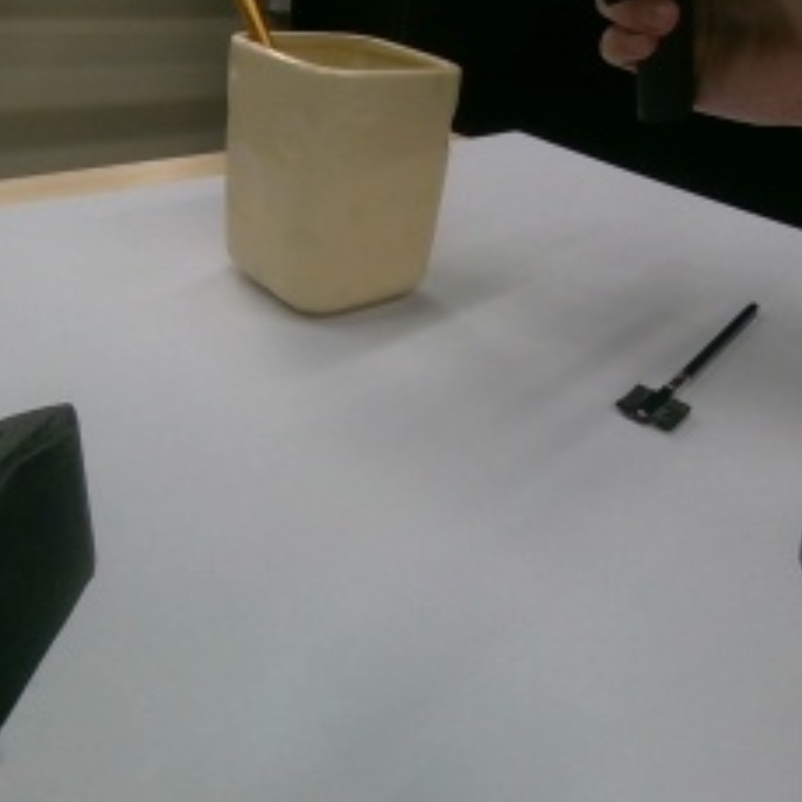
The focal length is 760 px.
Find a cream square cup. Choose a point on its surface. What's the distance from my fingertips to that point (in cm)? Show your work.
Where the fingertips would meet: at (436, 433), depth ≈ 11.4 cm
Cream square cup: at (341, 99), depth ≈ 29.5 cm
Ahead = object depth − fingertip depth = 29.5 − 11.4 = 18.1 cm
Right of the fingertips ≈ -2.2 cm
Down from the fingertips ≈ -11.7 cm
Straight-line distance = √(ahead² + right² + down²) = √(18.1² + (-2.2)² + (-11.7)²) = 21.7 cm
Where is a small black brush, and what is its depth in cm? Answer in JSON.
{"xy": [653, 408], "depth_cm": 31.8}
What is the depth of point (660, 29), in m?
0.325
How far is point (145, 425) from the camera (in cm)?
27.1
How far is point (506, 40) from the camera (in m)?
1.243
